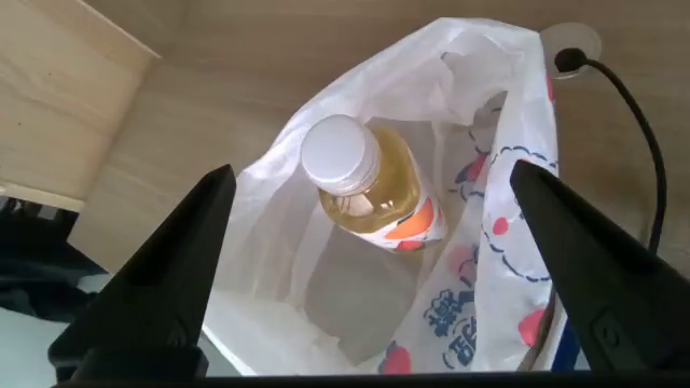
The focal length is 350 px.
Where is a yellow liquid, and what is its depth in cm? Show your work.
Location: (362, 211)
Edge pixels: (342, 227), (409, 152)
Span in the image = √((409 - 342)² + (227 - 152)²) = 101 px
Real span ≈ 5.6 cm
Depth = focal length × real span / span in the image = 350 × 5.6 / 101 = 19.4 cm
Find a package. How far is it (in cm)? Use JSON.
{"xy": [329, 305], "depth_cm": 32.0}
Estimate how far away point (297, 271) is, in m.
0.331
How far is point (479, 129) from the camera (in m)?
0.295
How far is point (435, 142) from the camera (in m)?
0.315
